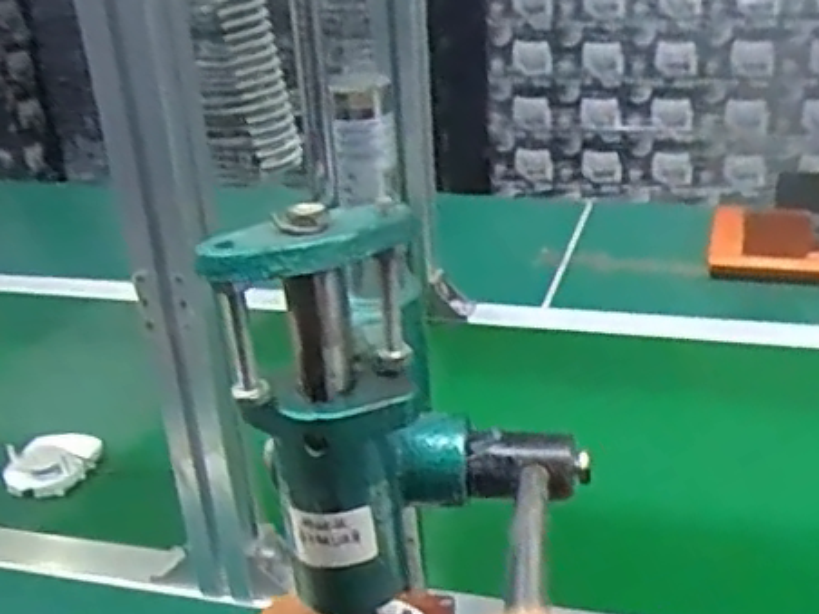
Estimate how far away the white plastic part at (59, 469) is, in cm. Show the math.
Edge pixels: (2, 471), (98, 463)
Real span ≈ 7.9 cm
Span in the image = √((98 - 2)² + (471 - 463)²) = 96 px
Focal length ≈ 1010 px
Depth = focal length × real span / span in the image = 1010 × 7.9 / 96 = 83.1 cm
